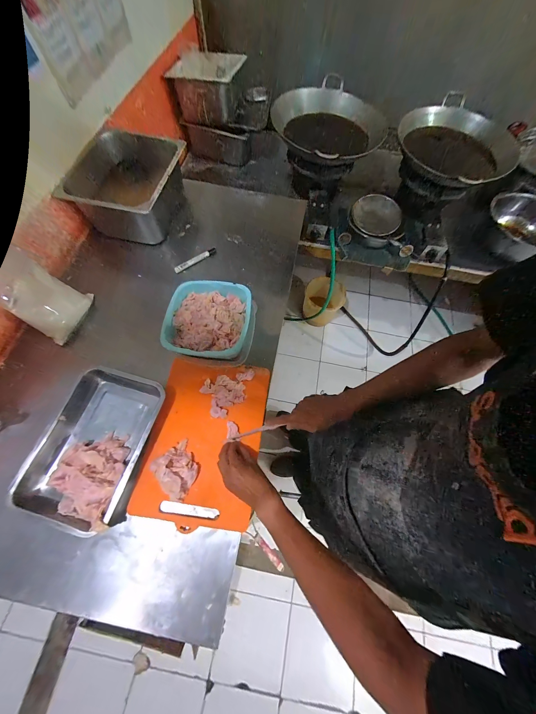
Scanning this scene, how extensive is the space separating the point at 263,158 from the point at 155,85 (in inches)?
19.75

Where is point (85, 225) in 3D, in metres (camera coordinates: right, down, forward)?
(-0.524, -0.378, 0.699)

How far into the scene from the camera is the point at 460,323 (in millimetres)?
1551

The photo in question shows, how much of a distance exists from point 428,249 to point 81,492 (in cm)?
135.4

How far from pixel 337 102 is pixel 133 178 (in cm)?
100.9

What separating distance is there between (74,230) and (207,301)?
0.442 meters

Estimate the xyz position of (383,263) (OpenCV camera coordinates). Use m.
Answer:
(0.520, -0.422, 1.095)

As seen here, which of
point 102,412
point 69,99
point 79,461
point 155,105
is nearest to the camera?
point 79,461

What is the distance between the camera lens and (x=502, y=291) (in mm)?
300

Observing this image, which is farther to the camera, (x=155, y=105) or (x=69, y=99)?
(x=155, y=105)

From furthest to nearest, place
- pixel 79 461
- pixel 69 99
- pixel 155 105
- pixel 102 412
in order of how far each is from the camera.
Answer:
pixel 155 105, pixel 69 99, pixel 102 412, pixel 79 461

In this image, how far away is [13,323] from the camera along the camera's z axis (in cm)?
59.5

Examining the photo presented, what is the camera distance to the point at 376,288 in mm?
1742

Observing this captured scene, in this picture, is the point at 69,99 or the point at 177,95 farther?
the point at 177,95

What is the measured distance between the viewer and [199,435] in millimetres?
561

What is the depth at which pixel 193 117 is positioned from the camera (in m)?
1.096

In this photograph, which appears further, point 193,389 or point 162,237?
point 162,237

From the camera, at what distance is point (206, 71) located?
3.650ft

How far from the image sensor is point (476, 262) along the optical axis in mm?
1020

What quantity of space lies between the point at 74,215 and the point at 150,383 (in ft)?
1.758

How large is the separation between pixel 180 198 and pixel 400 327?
1.485 metres

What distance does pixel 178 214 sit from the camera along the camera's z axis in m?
0.767

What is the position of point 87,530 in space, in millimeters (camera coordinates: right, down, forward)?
(-339, 326, 458)
